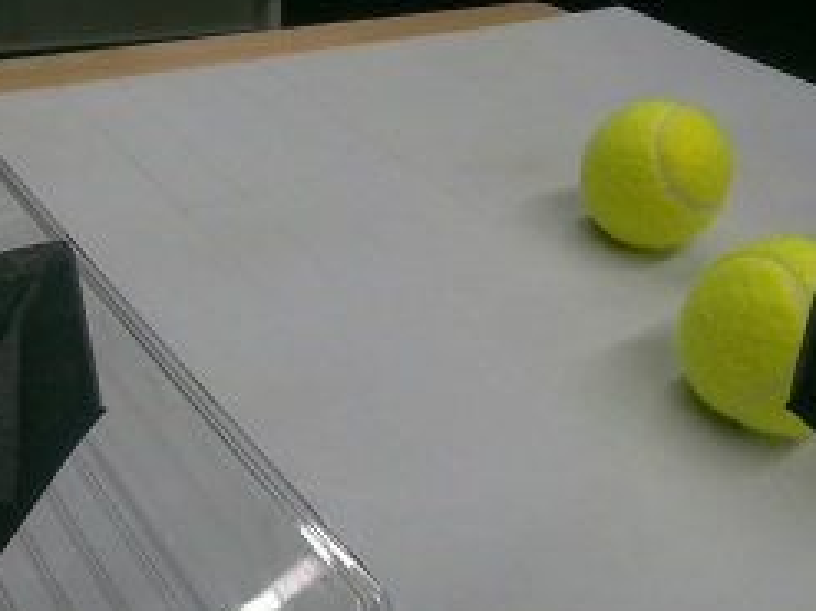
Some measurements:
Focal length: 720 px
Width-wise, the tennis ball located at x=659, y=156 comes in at six centimetres.
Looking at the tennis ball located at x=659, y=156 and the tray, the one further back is the tennis ball.
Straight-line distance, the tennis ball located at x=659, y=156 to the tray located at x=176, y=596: twenty-four centimetres.
